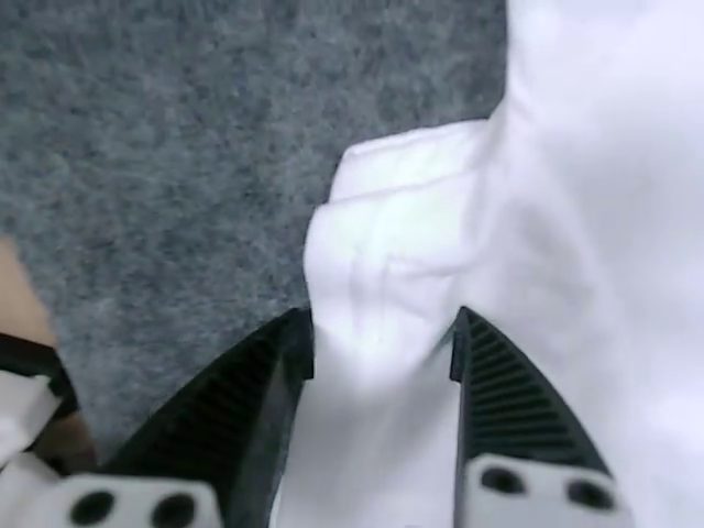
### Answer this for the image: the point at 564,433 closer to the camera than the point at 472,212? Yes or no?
yes

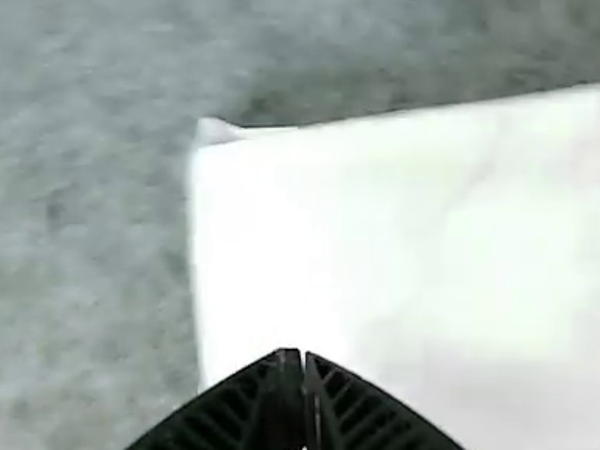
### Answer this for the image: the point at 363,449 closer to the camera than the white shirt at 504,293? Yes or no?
yes

